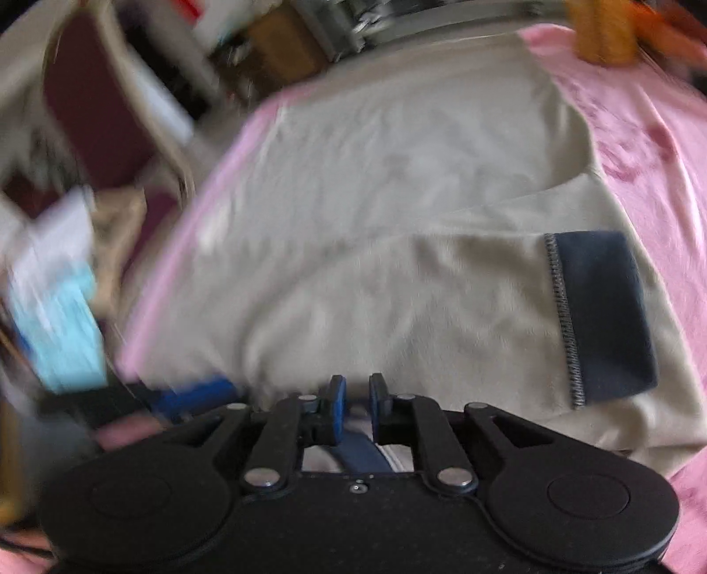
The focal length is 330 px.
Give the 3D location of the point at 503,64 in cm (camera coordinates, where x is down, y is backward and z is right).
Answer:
(-29.8, -29.9, 17.6)

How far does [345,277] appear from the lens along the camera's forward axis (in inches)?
8.68

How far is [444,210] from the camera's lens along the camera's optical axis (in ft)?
0.702

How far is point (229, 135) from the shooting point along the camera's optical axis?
209.9 cm

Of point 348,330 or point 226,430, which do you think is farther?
point 348,330

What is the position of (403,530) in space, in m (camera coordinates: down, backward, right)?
(0.036, -0.043, 0.007)

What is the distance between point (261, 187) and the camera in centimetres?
36.4

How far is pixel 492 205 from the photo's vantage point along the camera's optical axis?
19.7cm

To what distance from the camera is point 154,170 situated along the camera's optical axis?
0.495 meters

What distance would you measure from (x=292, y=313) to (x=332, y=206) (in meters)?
0.104

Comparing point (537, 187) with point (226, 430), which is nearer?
point (226, 430)

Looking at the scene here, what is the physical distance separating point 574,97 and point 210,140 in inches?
111.24

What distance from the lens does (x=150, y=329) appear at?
325 millimetres

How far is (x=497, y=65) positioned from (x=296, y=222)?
1.049ft

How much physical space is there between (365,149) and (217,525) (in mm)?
327

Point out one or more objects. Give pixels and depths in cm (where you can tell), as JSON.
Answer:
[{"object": "navy sleeve cuff", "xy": [606, 314], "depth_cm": 12.6}, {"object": "navy collar", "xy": [360, 451], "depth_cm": 15.3}, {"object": "chair", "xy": [102, 97]}]

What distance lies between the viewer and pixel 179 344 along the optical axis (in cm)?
26.8

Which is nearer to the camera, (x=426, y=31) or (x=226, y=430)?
(x=226, y=430)
